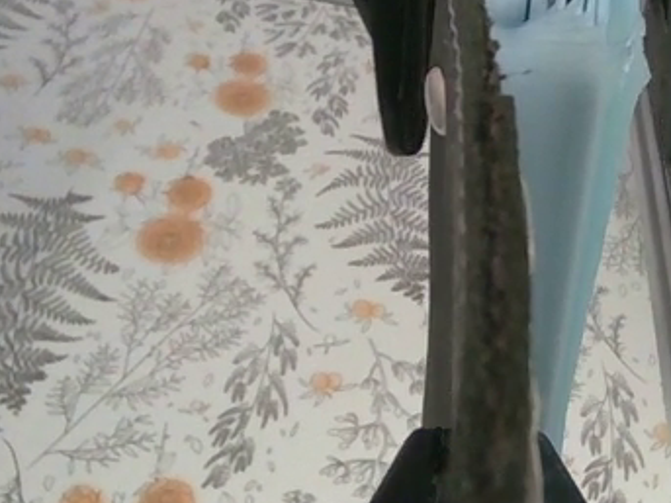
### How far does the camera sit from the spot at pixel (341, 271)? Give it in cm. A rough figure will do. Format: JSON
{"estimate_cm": 55}

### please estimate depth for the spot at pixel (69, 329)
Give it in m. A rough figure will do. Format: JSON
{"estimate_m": 0.51}

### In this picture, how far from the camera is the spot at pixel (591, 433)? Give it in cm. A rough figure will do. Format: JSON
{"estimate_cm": 49}

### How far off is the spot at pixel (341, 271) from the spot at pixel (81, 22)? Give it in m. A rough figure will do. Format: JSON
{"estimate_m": 0.32}

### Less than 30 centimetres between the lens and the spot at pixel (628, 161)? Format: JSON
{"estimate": false}

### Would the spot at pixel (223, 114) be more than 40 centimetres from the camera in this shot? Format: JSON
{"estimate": true}

